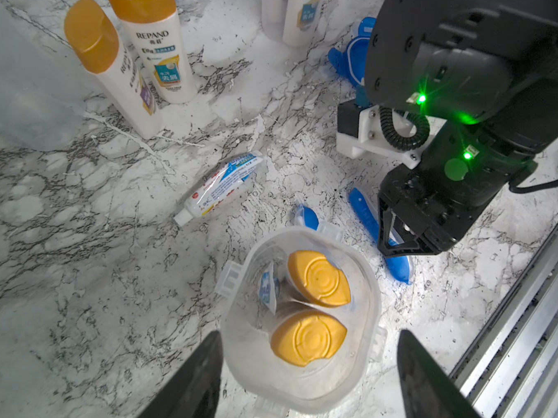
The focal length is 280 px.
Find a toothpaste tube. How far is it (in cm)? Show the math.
Pixel: (228, 177)
Opposite edges: (176, 223), (257, 152)
Size in pixels = √((257 − 176)² + (223 − 152)²) = 108 px
Physical size ≈ 9.6 cm
Distance from the camera = focal length × physical size / size in pixels = 280 × 9.6 / 108 = 24.9 cm
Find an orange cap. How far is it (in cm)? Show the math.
Pixel: (90, 33)
Opposite edges: (72, 47), (111, 23)
Size in pixels = √((111 − 72)² + (47 − 23)²) = 46 px
Physical size ≈ 2.8 cm
Distance from the camera = focal length × physical size / size in pixels = 280 × 2.8 / 46 = 17.0 cm
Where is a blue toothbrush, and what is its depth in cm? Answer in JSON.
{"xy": [399, 265], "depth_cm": 27.5}
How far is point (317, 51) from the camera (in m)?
0.345
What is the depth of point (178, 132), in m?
0.281
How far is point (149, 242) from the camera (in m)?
0.248
